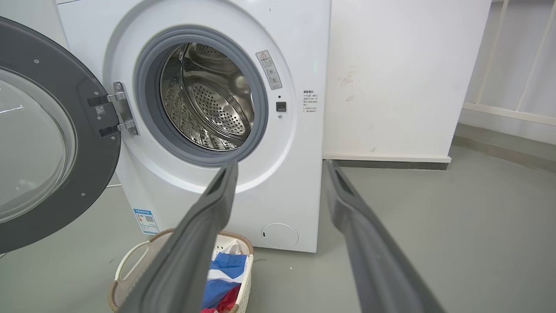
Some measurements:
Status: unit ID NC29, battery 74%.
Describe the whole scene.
A white front-loading washing machine stands against a pale wall on a grey floor, with its round door swung open to show a metal drum. In front of it is a basket holding blue, white and red fabric. Two dark gripper fingers reach in from the bottom of the view.
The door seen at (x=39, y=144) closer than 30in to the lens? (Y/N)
Y
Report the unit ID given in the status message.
The unit ID is NC29.
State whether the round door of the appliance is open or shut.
Open
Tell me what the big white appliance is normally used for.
Washing clothes
